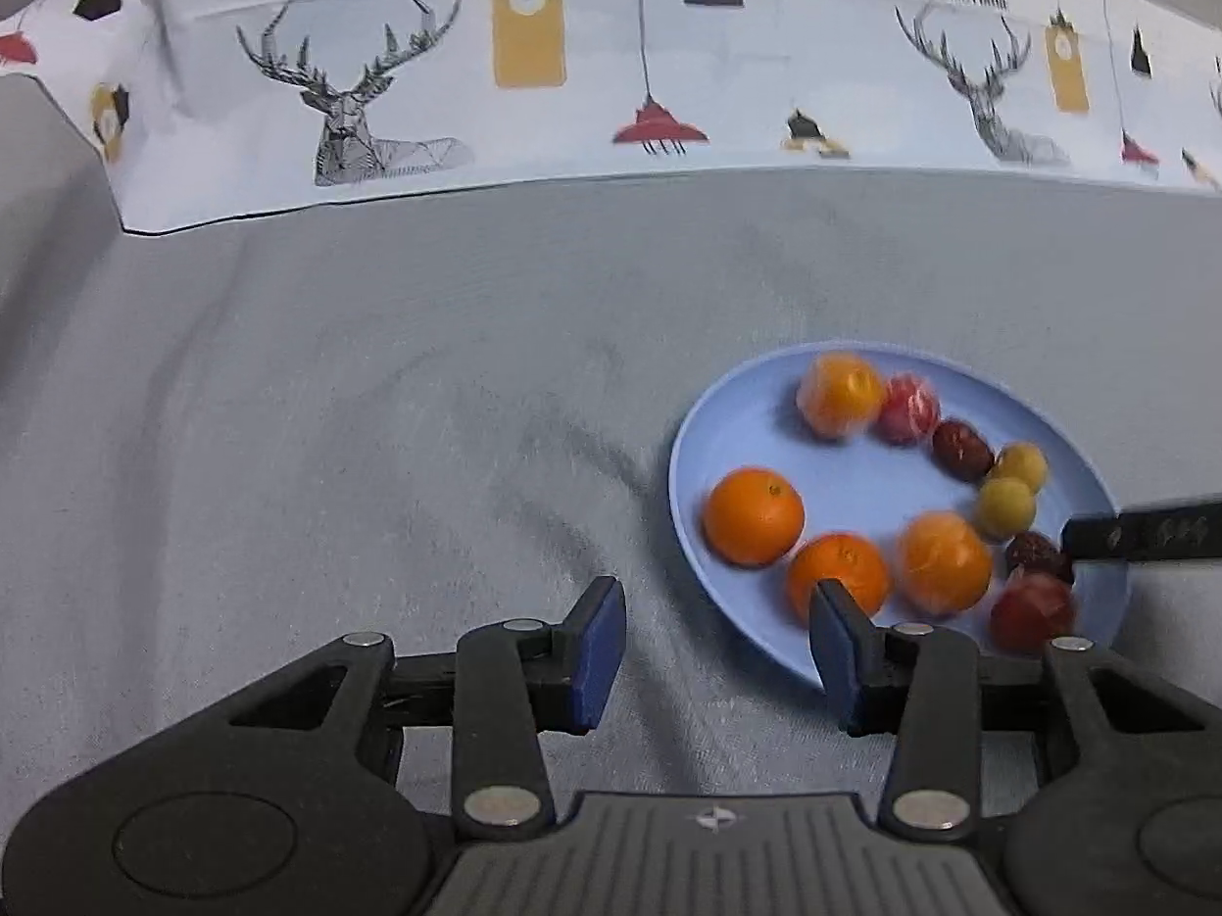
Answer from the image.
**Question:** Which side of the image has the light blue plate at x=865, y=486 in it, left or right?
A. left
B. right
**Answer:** B

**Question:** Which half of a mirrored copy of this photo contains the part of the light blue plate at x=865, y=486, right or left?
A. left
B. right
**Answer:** A

